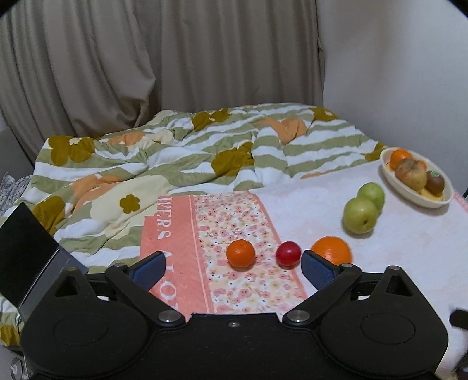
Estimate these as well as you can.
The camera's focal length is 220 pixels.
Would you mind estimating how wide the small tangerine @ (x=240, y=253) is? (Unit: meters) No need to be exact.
Close to 0.04 meters.
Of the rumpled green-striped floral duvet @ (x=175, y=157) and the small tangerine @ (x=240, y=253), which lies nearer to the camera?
The small tangerine is the nearer one.
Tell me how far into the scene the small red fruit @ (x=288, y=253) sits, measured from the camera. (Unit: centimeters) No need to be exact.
Close to 26 centimeters.
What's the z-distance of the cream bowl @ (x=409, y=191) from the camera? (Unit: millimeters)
Somewhere near 304 millimeters.
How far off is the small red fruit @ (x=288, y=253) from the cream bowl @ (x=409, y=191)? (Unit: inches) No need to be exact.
My estimate is 11 inches.
